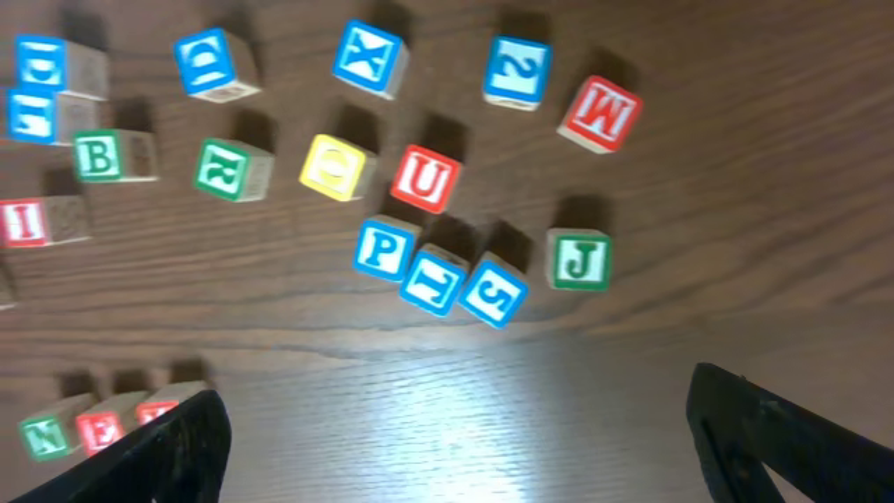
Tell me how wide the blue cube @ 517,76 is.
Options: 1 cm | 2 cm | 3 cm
3 cm
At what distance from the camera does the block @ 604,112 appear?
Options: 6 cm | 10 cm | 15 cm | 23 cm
23 cm
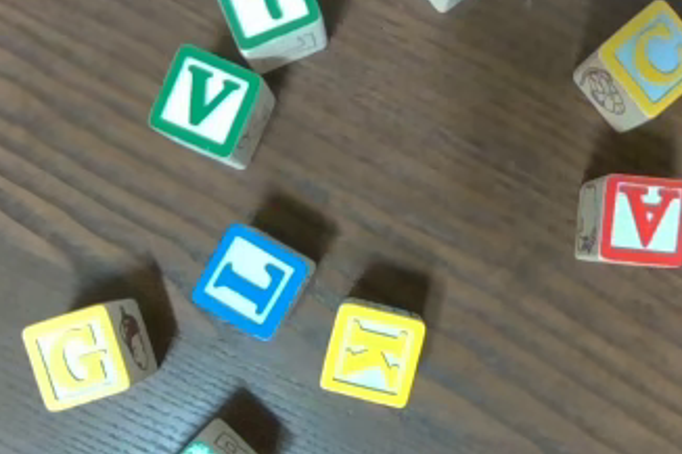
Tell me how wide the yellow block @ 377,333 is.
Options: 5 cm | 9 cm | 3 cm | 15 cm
3 cm
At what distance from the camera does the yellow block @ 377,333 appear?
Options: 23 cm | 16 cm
23 cm
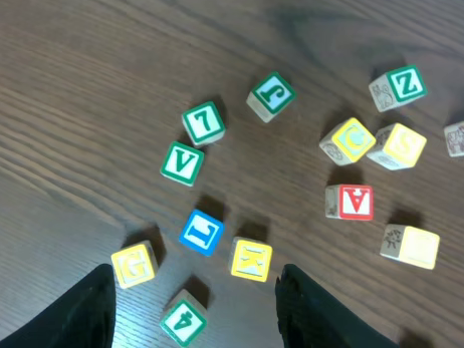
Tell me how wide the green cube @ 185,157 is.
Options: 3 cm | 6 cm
3 cm
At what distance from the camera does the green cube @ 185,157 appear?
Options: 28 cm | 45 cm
28 cm
